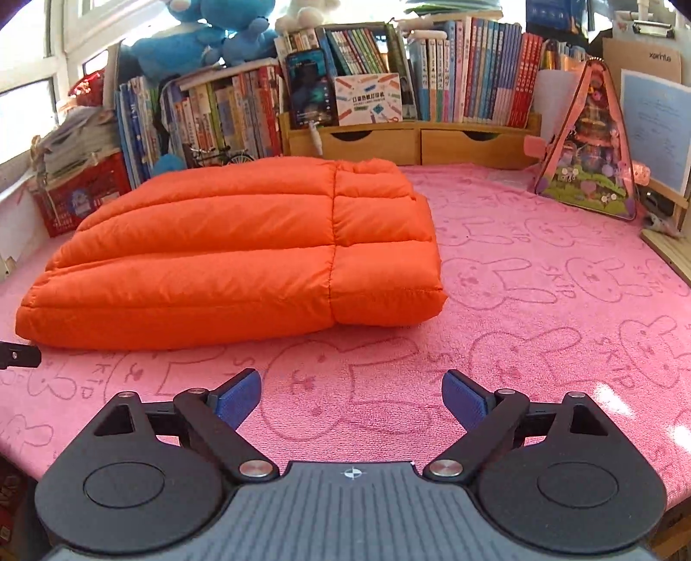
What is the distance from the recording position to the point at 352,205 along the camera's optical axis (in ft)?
0.81

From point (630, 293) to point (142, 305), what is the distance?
0.42 meters

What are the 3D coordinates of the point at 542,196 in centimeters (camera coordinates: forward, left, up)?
(41.5, -28.9, 15.4)

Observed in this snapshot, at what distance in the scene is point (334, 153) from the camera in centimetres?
54.0

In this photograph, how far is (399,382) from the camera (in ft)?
0.62

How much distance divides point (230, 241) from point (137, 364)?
0.404ft

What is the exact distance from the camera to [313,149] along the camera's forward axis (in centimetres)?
53.3

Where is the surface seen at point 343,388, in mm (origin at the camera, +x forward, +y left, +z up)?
(188, 6, -54)

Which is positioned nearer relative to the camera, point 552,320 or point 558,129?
point 552,320

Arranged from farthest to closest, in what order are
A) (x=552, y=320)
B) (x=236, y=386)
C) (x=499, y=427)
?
(x=552, y=320)
(x=236, y=386)
(x=499, y=427)

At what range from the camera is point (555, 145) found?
365 millimetres

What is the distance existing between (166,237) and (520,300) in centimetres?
29.2

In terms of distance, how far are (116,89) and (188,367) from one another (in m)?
0.64

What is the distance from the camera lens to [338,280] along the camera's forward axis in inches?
7.61

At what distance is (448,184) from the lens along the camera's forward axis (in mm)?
468

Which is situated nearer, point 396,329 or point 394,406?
point 394,406

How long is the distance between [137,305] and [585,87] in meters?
0.56

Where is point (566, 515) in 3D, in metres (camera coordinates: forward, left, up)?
(0.037, -0.037, -0.038)

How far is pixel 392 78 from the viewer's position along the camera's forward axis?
0.46 meters

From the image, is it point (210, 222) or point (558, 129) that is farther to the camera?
point (558, 129)

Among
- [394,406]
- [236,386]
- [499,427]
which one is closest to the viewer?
[499,427]

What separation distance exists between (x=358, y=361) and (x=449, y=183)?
0.38 m

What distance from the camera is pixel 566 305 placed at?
227 mm
